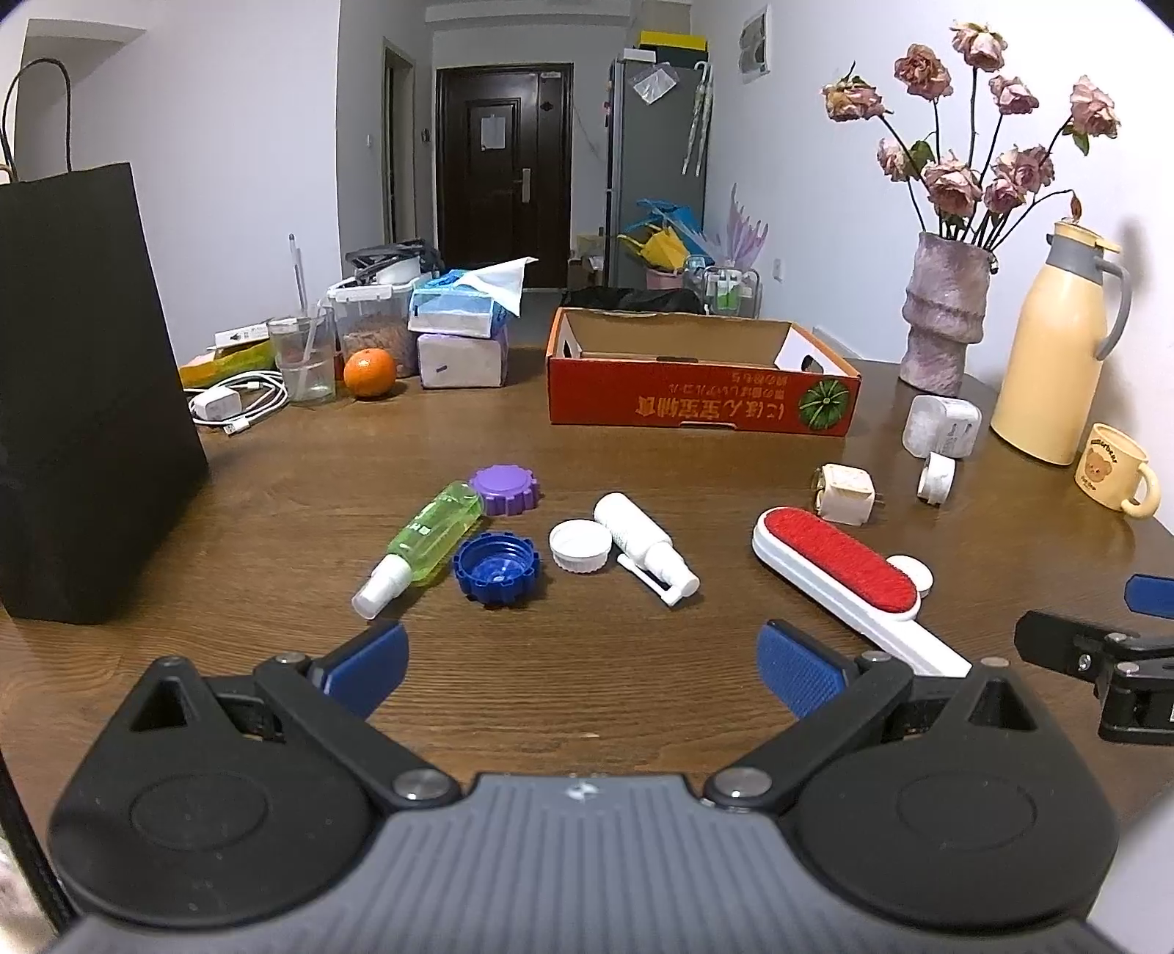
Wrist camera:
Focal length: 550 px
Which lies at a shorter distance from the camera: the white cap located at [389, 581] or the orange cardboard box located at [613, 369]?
the white cap
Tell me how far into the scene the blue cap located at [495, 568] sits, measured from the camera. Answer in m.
0.35 m
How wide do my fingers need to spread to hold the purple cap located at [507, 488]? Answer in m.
0.05 m
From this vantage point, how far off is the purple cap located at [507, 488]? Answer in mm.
418 mm
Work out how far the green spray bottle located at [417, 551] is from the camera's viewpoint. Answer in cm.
34 cm
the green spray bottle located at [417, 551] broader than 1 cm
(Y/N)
Y
